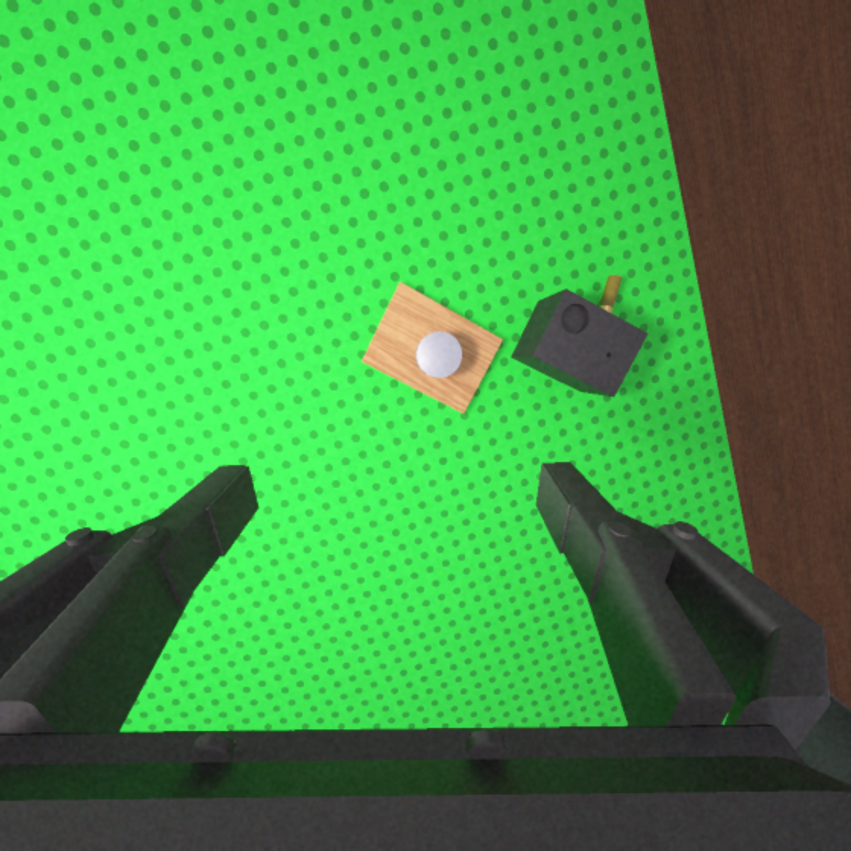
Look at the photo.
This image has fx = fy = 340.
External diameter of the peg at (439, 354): 5 cm
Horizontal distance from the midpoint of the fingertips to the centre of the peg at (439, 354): 7 cm
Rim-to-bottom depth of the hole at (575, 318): 1 cm
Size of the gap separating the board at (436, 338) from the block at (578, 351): 2 cm
